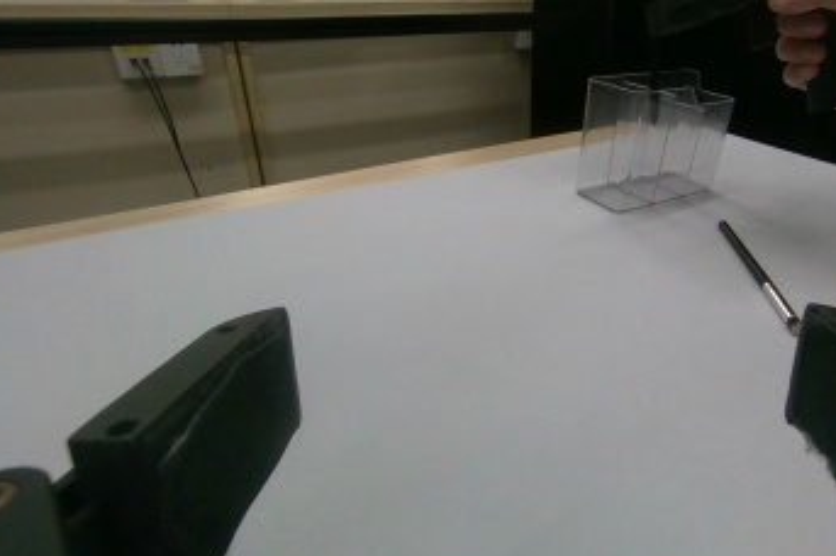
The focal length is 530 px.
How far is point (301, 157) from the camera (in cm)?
153.2
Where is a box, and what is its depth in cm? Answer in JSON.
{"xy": [656, 140], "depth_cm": 43.2}
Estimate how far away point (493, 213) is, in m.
0.444
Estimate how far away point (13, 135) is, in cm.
112.2
